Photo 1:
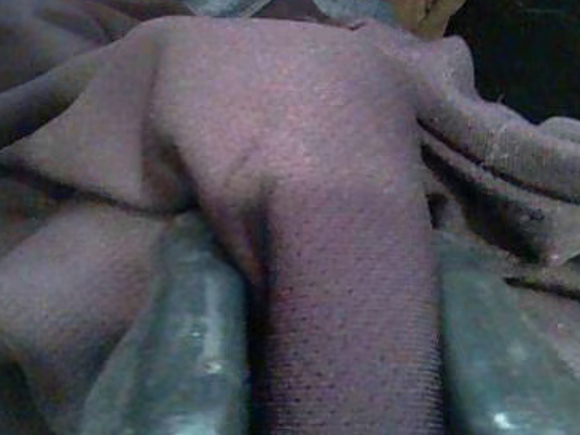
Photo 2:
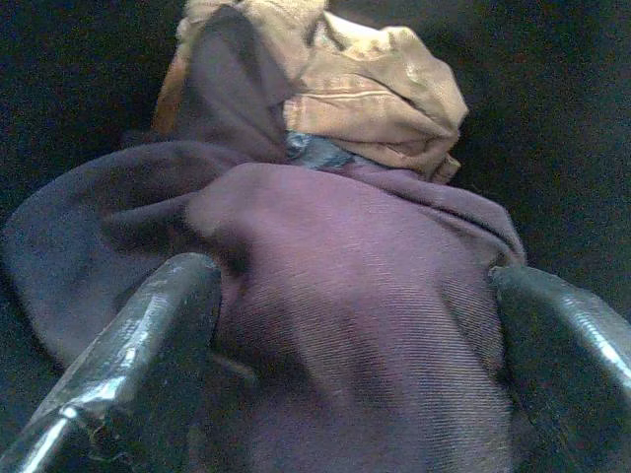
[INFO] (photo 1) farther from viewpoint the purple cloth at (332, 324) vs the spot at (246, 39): the spot at (246, 39)
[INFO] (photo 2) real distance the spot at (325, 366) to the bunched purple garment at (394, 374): 1.4 centimeters
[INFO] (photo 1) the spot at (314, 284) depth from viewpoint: 6.8 centimeters
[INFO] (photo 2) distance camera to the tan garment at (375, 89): 19.8 centimeters
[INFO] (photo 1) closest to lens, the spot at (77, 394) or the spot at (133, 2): the spot at (77, 394)
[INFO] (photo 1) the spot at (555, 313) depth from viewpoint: 10.5 centimeters
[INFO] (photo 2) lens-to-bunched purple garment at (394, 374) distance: 7.7 centimeters
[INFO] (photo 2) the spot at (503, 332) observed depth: 8.9 centimeters
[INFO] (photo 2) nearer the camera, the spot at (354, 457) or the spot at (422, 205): the spot at (354, 457)
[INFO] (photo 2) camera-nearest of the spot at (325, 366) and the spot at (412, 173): the spot at (325, 366)
